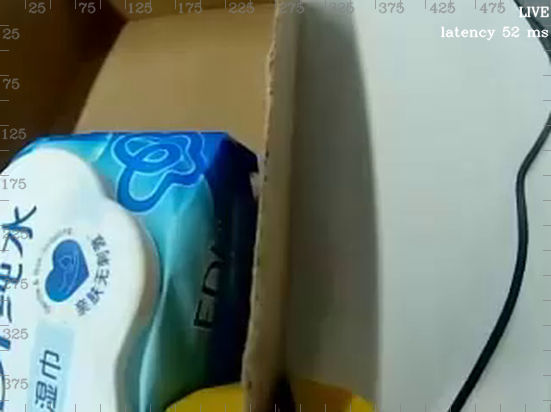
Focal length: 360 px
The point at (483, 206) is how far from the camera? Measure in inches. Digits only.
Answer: 5.4
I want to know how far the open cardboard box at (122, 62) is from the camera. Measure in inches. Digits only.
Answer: 7.9
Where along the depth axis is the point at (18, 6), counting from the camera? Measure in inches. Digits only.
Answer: 5.5
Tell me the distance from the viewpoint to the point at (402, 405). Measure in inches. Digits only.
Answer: 4.3
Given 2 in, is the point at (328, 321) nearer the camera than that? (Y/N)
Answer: N
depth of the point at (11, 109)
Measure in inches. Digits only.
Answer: 5.8
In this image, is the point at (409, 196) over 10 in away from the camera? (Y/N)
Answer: N
